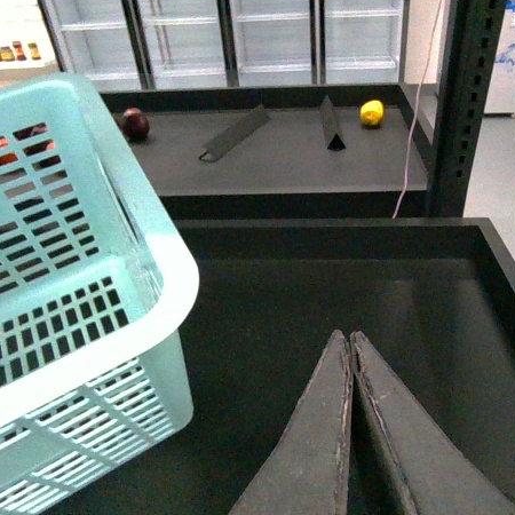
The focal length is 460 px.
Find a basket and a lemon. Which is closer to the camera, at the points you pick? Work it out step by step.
Basket: pixel (72, 274), depth ≈ 45.7 cm
Lemon: pixel (372, 109), depth ≈ 129.7 cm
Compare the depths: 45.7 < 129.7
Closer to the camera: basket
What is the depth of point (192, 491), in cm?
47.1
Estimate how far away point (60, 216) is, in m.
0.421
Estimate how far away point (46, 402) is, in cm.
18.6
